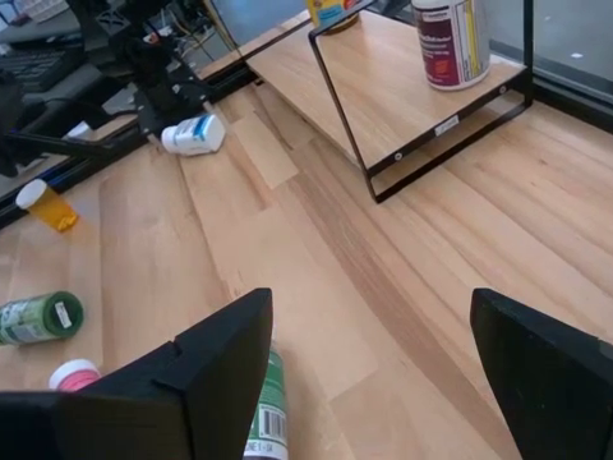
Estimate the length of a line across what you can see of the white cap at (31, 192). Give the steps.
Physical span: about 4.5 cm
Opposite edges: (18, 206), (42, 181)
Span in the image = sqrt((42 - 18)^2 + (206 - 181)^2) = 35 px
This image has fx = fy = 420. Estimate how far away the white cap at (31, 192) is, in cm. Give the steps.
Depth = focal length * physical span / span in the image = 420 * 4.5 / 35 = 54.0 cm
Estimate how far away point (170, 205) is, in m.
0.56
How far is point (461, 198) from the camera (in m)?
0.39
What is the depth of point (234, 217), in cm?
49.0
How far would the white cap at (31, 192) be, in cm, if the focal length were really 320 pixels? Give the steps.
Depth = focal length * physical span / span in the image = 320 * 4.5 / 35 = 41.1 cm
